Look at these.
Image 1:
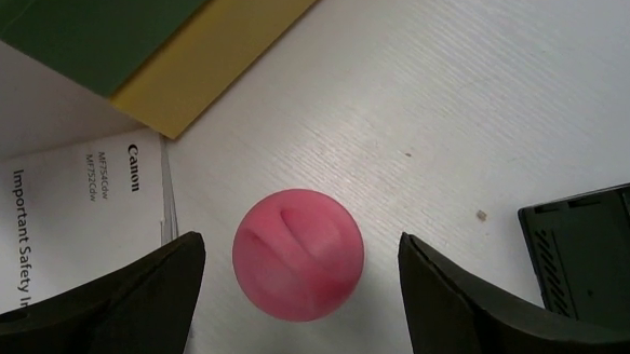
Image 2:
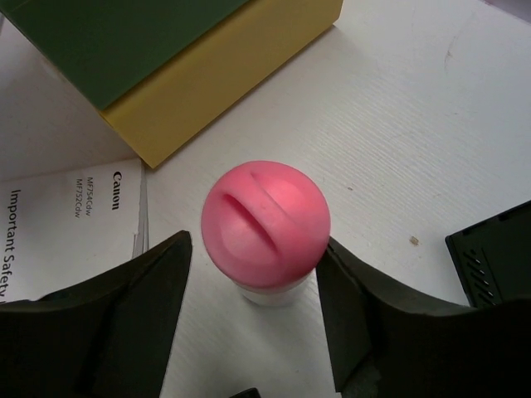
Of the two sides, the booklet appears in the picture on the left.
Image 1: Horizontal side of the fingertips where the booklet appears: left
